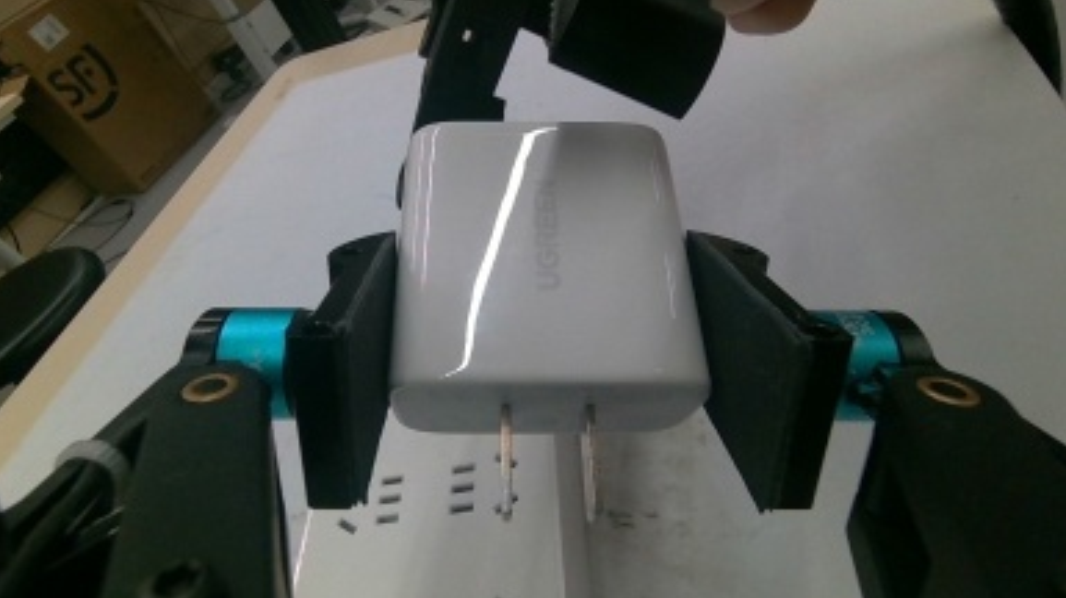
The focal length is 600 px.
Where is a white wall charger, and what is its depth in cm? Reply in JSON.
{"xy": [546, 322], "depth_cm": 9.2}
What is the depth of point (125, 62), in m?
2.231
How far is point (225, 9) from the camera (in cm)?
201.1
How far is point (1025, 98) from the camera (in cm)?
24.8
